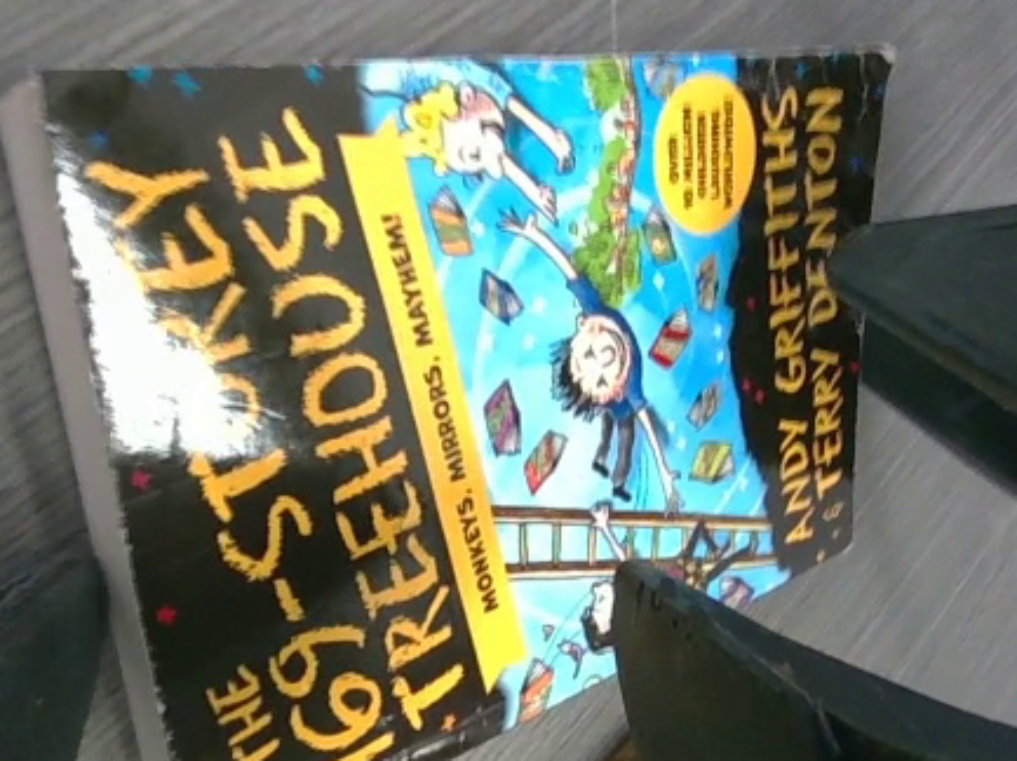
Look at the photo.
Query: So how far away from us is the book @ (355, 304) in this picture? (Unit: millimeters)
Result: 151
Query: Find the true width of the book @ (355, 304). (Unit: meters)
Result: 0.127
